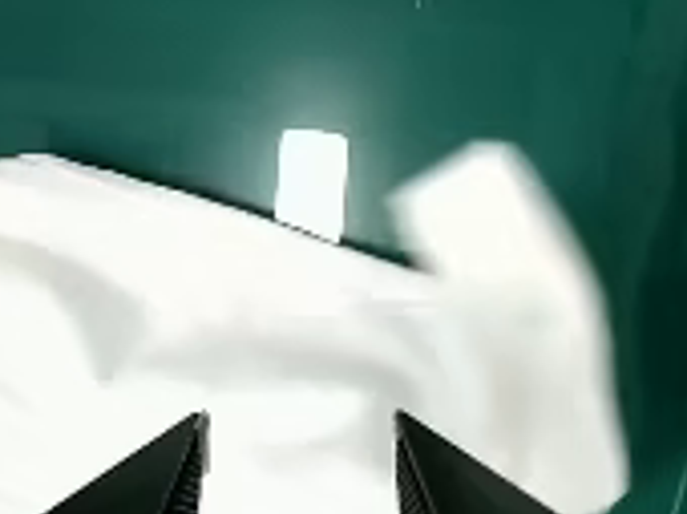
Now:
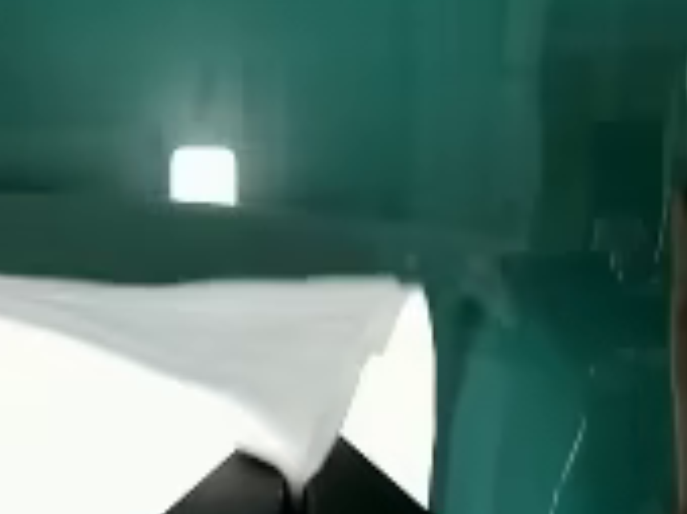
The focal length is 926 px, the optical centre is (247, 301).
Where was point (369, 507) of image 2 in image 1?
on the gripper
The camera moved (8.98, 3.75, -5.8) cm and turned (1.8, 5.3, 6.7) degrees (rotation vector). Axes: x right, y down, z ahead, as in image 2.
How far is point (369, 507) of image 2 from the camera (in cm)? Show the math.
In image 1: it moves with the camera, so can't triangulate
Estimated depth ≈ 12.7 cm
